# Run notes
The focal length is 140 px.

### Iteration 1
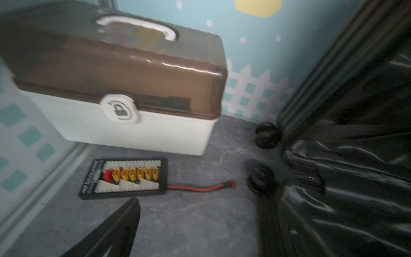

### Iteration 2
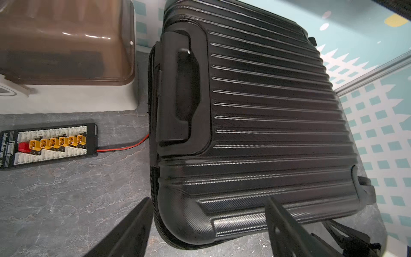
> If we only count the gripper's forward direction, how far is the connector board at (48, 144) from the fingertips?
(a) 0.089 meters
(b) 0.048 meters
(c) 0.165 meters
c
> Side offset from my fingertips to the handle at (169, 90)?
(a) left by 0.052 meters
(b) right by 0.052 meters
a
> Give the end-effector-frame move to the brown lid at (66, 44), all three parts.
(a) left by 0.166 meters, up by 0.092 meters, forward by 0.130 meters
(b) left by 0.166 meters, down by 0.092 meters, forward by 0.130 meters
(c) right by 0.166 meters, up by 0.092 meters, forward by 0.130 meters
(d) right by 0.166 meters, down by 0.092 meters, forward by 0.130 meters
a

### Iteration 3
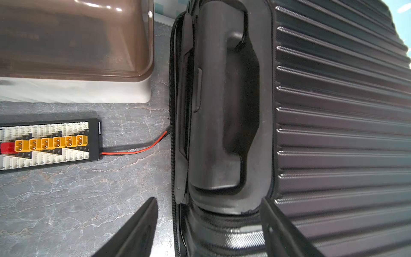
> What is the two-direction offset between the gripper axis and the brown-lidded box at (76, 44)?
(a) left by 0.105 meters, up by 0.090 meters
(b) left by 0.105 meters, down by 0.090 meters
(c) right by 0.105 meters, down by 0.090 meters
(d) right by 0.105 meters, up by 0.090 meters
a
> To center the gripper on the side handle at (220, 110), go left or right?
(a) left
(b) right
b
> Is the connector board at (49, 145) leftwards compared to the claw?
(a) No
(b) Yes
b
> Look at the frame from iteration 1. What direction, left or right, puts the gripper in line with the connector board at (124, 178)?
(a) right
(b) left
b
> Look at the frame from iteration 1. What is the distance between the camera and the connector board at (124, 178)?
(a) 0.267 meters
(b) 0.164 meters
a
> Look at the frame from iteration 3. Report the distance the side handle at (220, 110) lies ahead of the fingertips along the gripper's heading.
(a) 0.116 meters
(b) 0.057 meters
b
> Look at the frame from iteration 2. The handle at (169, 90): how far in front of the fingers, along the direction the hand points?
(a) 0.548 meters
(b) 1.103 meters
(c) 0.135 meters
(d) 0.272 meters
c
